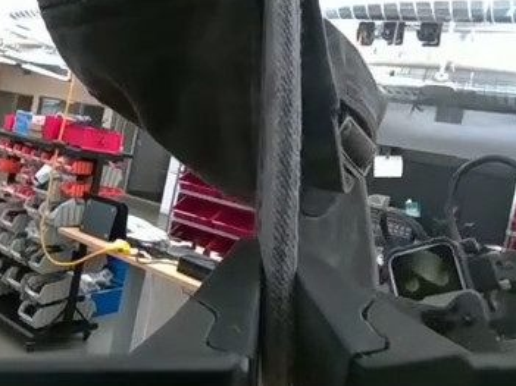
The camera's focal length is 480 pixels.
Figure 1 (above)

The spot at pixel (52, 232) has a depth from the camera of 269 cm.
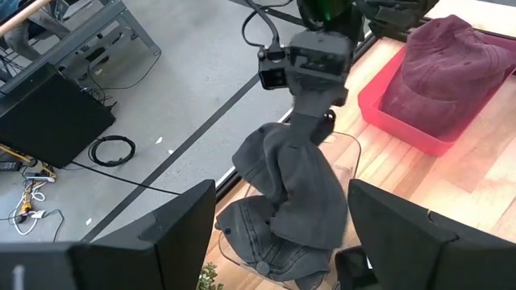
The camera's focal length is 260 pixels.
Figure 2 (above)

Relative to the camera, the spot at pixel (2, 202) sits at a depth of 202 cm.
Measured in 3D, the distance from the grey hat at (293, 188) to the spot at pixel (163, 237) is 26 cm.
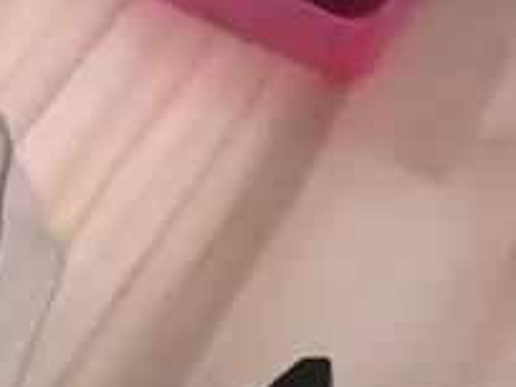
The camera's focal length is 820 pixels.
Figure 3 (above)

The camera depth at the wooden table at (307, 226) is 42 cm.
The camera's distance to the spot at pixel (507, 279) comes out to 40 cm.
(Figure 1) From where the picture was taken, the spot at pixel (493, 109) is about 483 cm away.
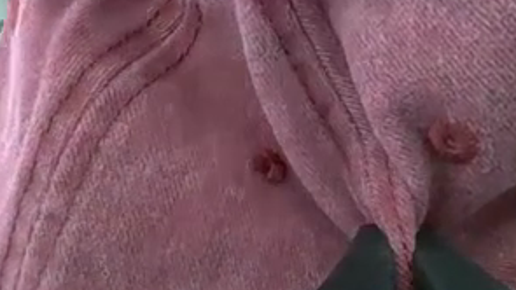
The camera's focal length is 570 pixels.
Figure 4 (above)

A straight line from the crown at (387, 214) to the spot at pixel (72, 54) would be 8 cm long.
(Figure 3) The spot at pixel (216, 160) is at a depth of 44 cm.
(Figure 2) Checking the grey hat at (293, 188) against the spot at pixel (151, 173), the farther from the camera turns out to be the spot at pixel (151, 173).
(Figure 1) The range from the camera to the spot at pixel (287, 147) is 10 cm.
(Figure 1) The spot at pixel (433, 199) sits 485 cm from the camera.
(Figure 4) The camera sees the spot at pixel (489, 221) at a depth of 11 cm.
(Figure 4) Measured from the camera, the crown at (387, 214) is 10 cm away.
